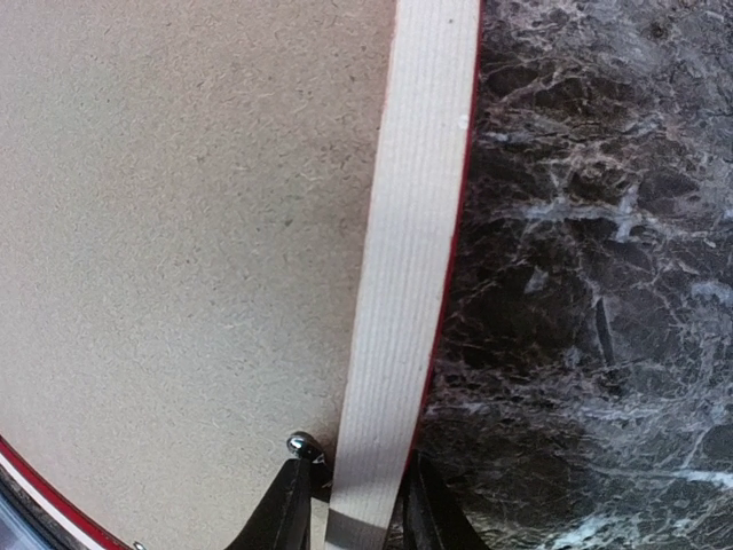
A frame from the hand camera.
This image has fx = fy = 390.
Looking through the camera, the small metal stud at (304, 445) is about 9.8 centimeters away.
Relative to the camera, the surface at (151, 135) sits at a depth of 9.7 centimeters.
Measured point to point, the surface at (205, 217) and the small metal stud at (304, 445) are 6.5 centimeters apart.
